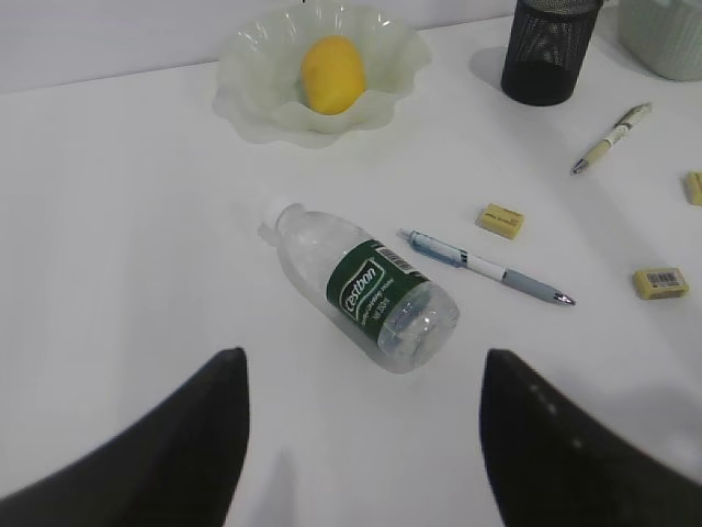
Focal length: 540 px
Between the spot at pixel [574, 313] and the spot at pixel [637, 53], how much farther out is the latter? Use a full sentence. Relative to the camera, the spot at pixel [637, 53] is deeper than the spot at pixel [574, 313] by 21.7 centimeters.
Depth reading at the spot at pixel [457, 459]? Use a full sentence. The depth of the spot at pixel [457, 459] is 34.0 centimeters.
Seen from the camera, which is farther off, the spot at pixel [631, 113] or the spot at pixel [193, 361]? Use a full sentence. Of the spot at pixel [631, 113] and the spot at pixel [193, 361], the one farther from the camera is the spot at pixel [631, 113].
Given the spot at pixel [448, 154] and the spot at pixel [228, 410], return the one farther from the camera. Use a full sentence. Out of the spot at pixel [448, 154] and the spot at pixel [228, 410], the one further from the camera is the spot at pixel [448, 154].
